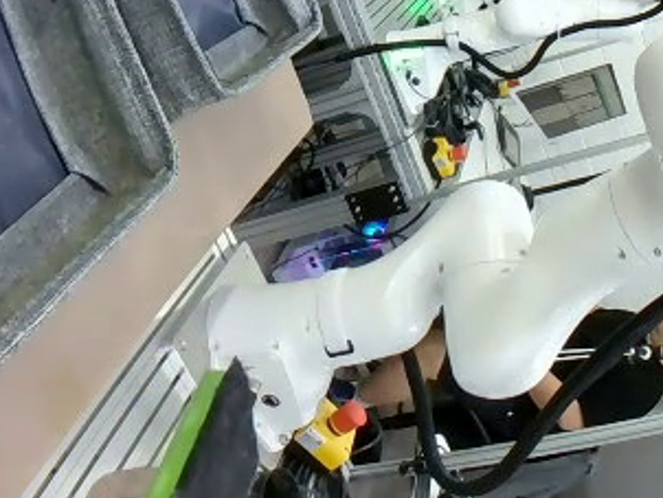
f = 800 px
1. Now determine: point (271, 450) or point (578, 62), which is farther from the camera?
Point (578, 62)
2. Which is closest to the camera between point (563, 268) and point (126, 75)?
Point (126, 75)
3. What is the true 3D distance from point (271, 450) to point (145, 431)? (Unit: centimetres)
22.2 centimetres
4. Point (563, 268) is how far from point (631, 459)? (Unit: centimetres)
280.7 centimetres
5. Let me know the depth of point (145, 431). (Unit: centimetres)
82.1 centimetres
